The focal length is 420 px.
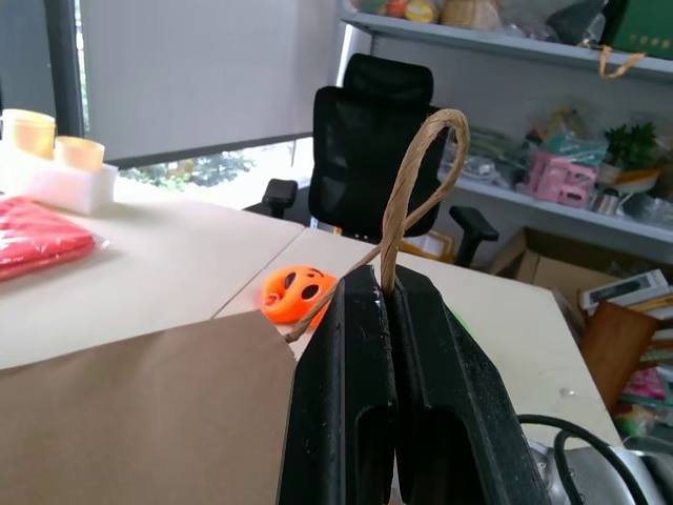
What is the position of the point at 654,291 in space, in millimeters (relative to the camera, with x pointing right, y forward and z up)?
(983, 1252, -116)

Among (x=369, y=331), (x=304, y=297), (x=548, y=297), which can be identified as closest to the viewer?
(x=369, y=331)

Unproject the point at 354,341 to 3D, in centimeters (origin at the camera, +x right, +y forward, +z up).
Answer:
(0.3, 6.7, -1.4)

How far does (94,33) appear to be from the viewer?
818 millimetres

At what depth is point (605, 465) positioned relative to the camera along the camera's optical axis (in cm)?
23.6

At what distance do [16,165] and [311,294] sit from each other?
433 millimetres

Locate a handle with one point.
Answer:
[421,174]

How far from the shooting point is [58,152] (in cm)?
55.2

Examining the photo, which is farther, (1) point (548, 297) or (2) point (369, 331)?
(1) point (548, 297)

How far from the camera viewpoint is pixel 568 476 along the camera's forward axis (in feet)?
0.72

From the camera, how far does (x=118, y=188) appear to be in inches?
27.19

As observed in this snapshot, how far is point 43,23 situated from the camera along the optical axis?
77.6 centimetres

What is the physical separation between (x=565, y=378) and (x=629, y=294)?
1.08 m

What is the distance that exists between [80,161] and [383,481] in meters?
0.63

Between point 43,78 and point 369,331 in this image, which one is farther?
point 43,78

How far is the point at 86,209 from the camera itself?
565mm

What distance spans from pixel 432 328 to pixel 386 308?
1.4cm

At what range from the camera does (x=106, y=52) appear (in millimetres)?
848
